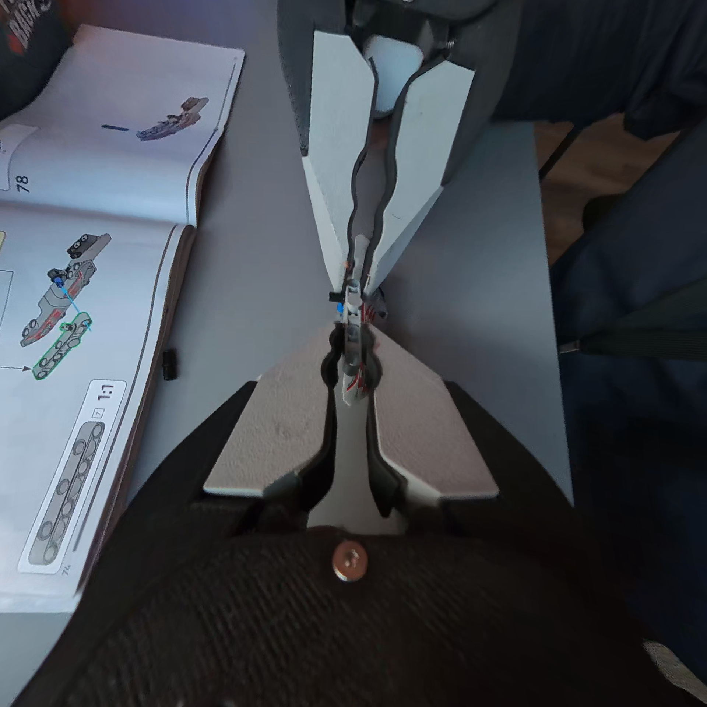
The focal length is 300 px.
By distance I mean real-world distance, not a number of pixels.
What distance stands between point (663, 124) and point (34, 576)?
1.682 ft

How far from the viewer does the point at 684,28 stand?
21.6 centimetres

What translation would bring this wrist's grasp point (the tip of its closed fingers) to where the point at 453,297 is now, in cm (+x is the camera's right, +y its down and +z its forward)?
(6.7, -2.2, 4.6)

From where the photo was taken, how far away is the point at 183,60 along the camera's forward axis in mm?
242

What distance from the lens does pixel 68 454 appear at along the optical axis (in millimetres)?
135

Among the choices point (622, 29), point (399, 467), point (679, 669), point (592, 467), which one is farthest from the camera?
point (679, 669)

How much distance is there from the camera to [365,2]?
0.108m

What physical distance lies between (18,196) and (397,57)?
0.226 m

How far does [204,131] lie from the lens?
21.6 centimetres

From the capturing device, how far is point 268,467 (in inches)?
2.71

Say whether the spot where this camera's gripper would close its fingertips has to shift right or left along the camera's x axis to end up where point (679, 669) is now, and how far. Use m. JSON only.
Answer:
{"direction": "right", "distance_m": 0.512}

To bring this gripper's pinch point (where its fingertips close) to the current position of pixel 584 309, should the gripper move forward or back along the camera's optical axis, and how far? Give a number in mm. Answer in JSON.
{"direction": "forward", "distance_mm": 81}

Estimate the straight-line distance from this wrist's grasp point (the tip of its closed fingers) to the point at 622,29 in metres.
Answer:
0.313

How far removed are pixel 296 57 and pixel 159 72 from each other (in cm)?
21.0

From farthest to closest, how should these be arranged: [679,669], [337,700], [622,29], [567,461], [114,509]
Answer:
[679,669] > [622,29] > [567,461] > [114,509] > [337,700]

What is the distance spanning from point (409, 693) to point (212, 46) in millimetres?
393

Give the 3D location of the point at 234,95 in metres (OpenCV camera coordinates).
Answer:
(-0.095, -0.206, 0.237)

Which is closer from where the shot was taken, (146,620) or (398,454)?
(146,620)

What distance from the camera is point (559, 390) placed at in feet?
0.604

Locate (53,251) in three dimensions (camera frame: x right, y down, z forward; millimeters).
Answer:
(-161, -55, 159)

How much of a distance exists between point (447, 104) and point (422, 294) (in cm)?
9.8

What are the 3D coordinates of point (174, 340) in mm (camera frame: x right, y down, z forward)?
(-100, -7, 165)

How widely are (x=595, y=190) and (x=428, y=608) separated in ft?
6.190

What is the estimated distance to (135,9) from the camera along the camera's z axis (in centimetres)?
25.8

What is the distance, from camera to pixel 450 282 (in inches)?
7.96

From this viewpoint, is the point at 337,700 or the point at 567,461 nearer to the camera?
the point at 337,700

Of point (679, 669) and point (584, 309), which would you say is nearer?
point (584, 309)
